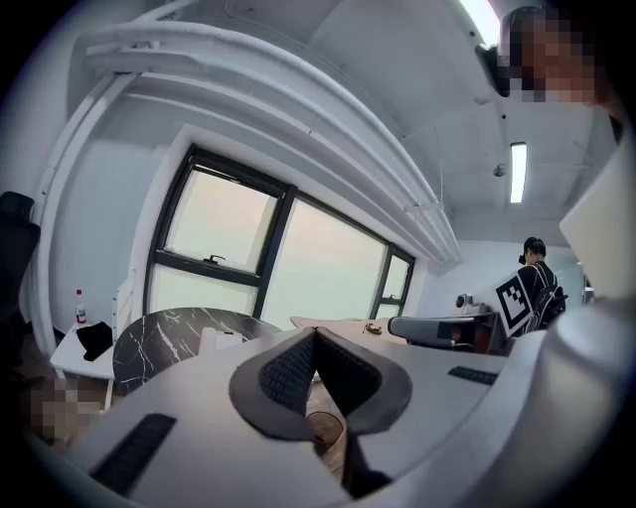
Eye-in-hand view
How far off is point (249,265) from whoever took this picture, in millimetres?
1223
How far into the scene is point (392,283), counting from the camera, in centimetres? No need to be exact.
228
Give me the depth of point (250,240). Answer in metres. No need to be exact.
1.21
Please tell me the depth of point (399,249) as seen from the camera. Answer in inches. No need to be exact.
88
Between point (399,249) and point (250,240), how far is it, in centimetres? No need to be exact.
216
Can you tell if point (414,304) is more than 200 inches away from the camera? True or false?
False.
